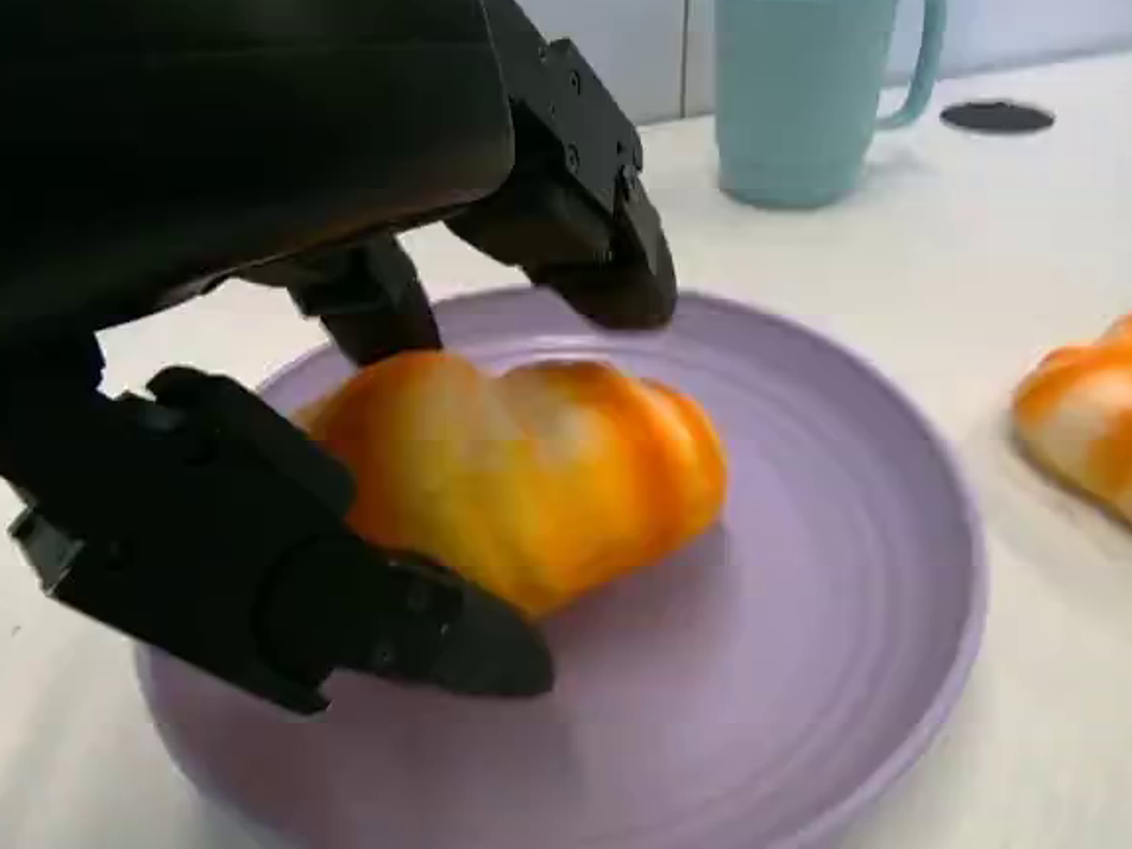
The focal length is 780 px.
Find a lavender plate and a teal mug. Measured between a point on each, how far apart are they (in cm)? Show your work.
Lavender plate: pixel (753, 682), depth ≈ 16.3 cm
Teal mug: pixel (804, 32), depth ≈ 31.6 cm
Offset in the image plane ≈ 21.9 cm
Depth offset = 31.6 - 16.3 = 15.3 cm
Straight-line distance = √(offset in the image plane² + depth offset²) = √(21.9² + 15.3²) = 26.7 cm
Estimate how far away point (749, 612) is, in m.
0.18
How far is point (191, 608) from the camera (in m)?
0.09
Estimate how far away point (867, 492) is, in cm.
19.6
